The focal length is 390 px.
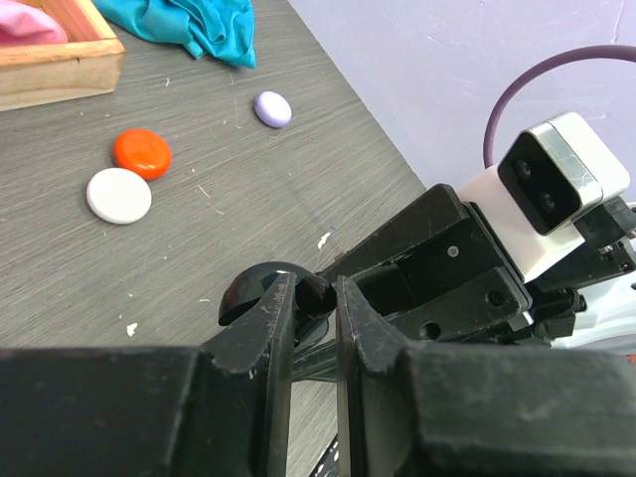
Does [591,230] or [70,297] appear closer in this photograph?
[591,230]

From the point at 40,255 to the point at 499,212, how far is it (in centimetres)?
30.9

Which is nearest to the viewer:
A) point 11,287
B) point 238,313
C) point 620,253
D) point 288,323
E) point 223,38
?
point 288,323

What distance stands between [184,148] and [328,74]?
0.332m

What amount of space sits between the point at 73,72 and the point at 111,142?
0.205ft

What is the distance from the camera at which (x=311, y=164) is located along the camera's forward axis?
0.512 m

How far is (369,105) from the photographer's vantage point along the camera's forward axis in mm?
698

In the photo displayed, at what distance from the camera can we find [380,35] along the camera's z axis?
0.637 m

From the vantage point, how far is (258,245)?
40.4cm

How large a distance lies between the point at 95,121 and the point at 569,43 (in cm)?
58.2

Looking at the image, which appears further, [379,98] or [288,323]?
[379,98]

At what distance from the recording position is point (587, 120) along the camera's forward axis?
53.7 centimetres

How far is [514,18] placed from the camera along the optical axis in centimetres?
53.2

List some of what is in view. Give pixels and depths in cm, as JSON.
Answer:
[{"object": "black earbud", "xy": [315, 294], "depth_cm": 14.7}]

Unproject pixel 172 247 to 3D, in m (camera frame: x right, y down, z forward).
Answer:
(-0.130, 0.007, 0.346)

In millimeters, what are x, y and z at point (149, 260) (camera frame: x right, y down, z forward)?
(-143, 18, 329)

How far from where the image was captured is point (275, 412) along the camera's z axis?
0.236 feet

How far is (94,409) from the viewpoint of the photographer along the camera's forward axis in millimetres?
31
